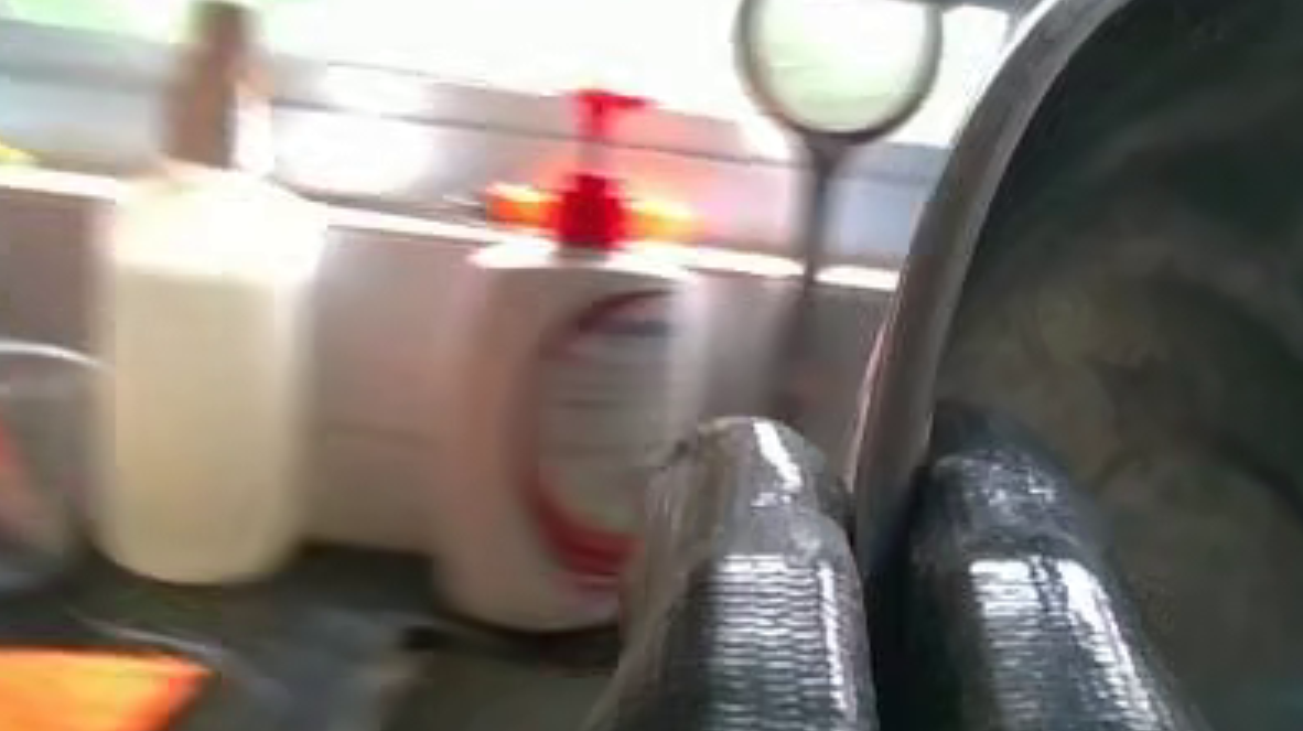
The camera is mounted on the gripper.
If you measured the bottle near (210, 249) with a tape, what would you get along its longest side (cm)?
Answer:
~20.0 centimeters
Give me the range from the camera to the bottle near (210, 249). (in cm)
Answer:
~44.2 centimeters
